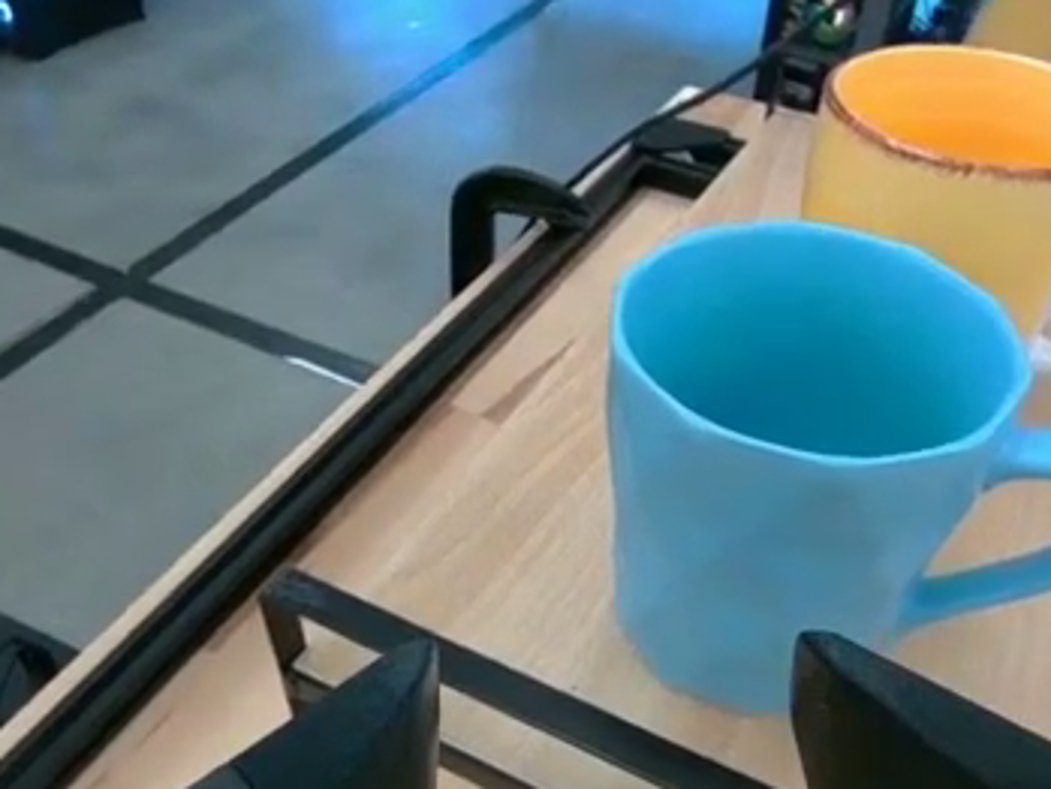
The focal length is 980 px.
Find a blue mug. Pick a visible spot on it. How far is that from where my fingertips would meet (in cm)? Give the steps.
Where the fingertips would meet: pixel (612, 680), depth ≈ 11.0 cm
Blue mug: pixel (817, 383), depth ≈ 24.7 cm
Ahead = object depth − fingertip depth = 24.7 − 11.0 = 13.7 cm
Right of the fingertips ≈ 6.5 cm
Down from the fingertips ≈ -5.1 cm
Straight-line distance = √(ahead² + right² + down²) = √(13.7² + 6.5² + (-5.1)²) = 16.0 cm
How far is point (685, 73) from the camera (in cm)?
298.1
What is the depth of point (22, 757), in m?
0.39
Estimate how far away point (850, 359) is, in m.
0.24
